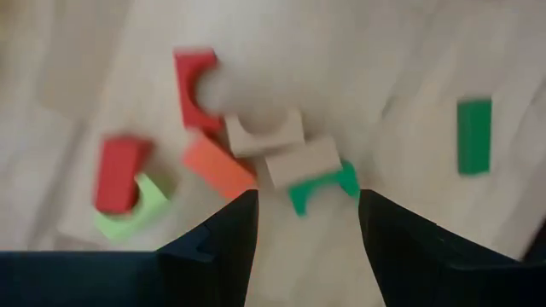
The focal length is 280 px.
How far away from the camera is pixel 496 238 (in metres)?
0.305

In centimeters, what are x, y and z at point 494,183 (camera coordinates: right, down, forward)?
(23.3, 2.9, 29.1)

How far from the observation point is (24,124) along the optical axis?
9.11 inches

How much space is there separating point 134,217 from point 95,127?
87 millimetres

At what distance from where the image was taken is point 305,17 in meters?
0.238

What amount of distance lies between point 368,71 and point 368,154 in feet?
0.258

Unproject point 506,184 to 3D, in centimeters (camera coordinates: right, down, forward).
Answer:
(24.7, 3.0, 29.3)

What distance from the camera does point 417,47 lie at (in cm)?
25.4

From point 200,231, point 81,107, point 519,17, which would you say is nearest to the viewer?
point 200,231

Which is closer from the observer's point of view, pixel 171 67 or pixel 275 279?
pixel 171 67

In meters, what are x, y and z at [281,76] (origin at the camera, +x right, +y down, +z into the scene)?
(0.005, -0.071, 0.246)

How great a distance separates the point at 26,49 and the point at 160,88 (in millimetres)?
107

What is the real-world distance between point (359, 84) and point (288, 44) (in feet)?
0.244

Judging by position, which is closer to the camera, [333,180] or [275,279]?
[333,180]

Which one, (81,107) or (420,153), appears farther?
(420,153)

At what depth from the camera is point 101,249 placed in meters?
0.259

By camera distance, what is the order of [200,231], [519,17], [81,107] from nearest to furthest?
[200,231] → [81,107] → [519,17]

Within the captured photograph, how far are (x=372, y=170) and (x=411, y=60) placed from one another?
10.9 centimetres

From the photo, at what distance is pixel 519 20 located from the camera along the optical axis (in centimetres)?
25.9

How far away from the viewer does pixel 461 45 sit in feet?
0.846

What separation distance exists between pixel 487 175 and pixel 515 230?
0.263 feet

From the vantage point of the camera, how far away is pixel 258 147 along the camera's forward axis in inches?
8.89

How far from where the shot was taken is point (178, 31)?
0.230 metres
